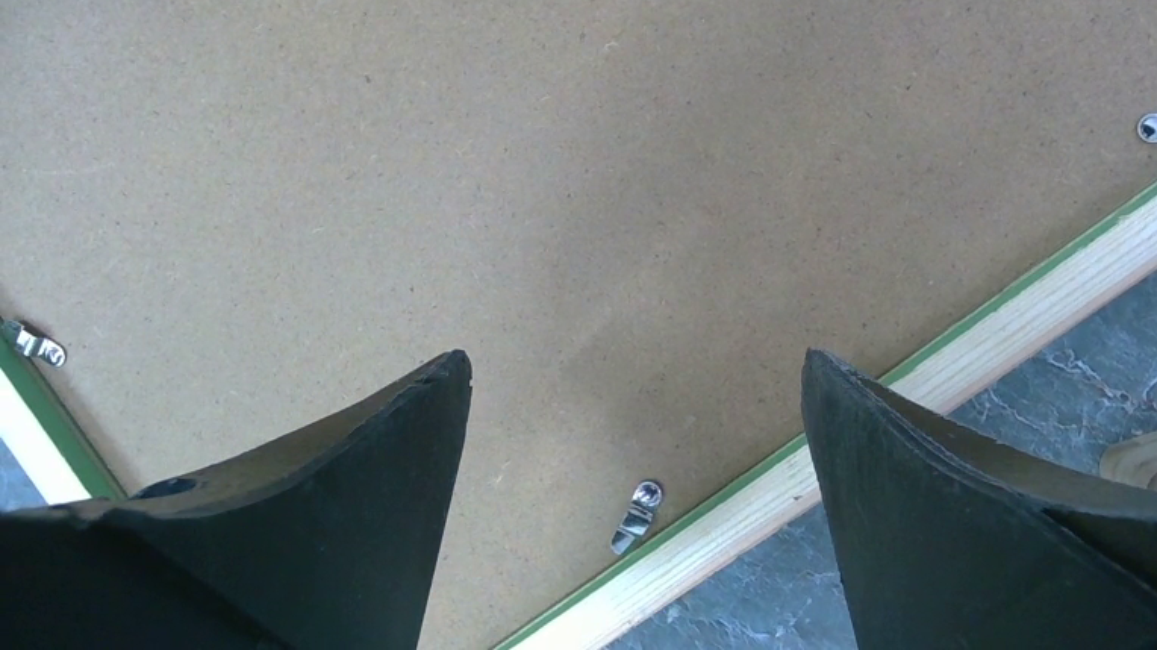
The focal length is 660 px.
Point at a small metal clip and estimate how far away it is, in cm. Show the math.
Pixel: (648, 494)
Edge pixels: (619, 553), (655, 483)
Span in the image = √((655 − 619)² + (553 − 483)²) = 79 px
Real span ≈ 2.4 cm
Depth = focal length × real span ÷ span in the image = 660 × 2.4 ÷ 79 = 20.1 cm
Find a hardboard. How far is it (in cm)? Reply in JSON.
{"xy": [644, 156], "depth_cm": 18.8}
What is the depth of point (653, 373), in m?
0.191
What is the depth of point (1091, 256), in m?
0.161
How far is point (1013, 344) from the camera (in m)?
0.164
